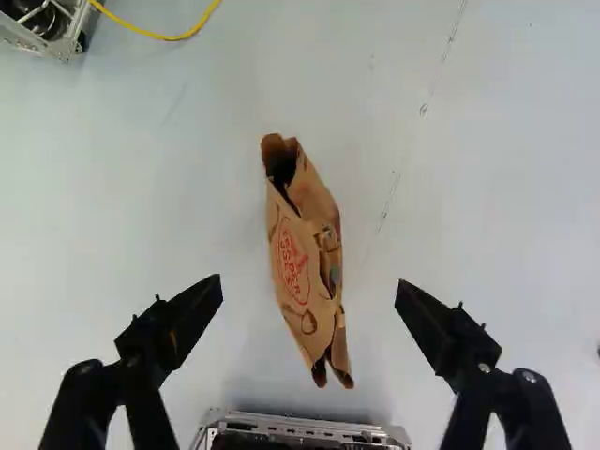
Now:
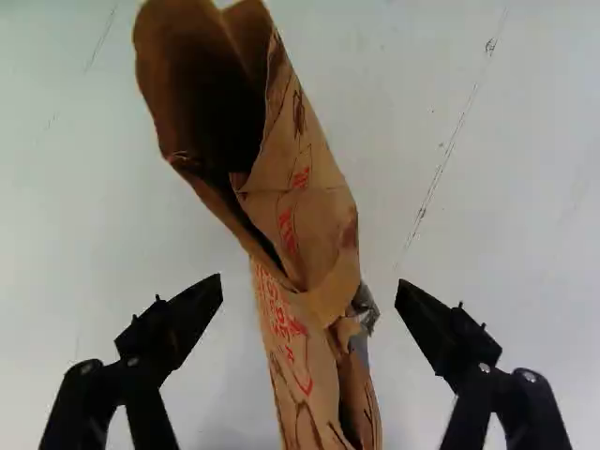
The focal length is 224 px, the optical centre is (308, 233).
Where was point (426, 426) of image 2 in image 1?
[396, 375]
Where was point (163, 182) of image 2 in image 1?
[212, 194]
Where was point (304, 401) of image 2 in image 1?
[305, 309]
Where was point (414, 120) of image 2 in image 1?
[375, 156]
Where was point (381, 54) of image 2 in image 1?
[353, 116]
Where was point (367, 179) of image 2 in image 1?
[346, 193]
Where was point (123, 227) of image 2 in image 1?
[182, 224]
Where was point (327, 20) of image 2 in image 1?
[319, 96]
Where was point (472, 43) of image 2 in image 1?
[410, 108]
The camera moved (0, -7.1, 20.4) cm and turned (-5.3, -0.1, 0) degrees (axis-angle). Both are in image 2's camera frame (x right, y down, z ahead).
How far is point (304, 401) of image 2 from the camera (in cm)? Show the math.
In image 1: (305, 309)
Lens distortion: small
With the camera's turn undone = (305, 309) rotated by (5.3, 0.1, 0) degrees = (305, 287)
Shift in y = 287 - 401 = -114 px
Pixels from centre = 287 - 233 = 54 px
Depth = (focal length × move down - pixels from centre × move ahead) / shift = (224 × (-7.1) - 54 × 20.4) / (-114) = (-1590.4 - 1101.6) / (-114) = -2692 / (-114) = 23.6 cm
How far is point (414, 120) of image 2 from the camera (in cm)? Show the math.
In image 1: (375, 156)
Lens distortion: small
With the camera's turn undone = (375, 156) rotated by (5.3, 0.1, 0) degrees = (378, 132)
Shift in x = 378 - 414 = -36 px
Pixels from centre = 378 - 308 = 70 px
Depth = (focal length × move right - pixels from centre × move ahead) / shift = (224 × 0 - 70 × 20.4) / (-36) = (0 - 1428) / (-36) = -1428 / (-36) = 39.7 cm
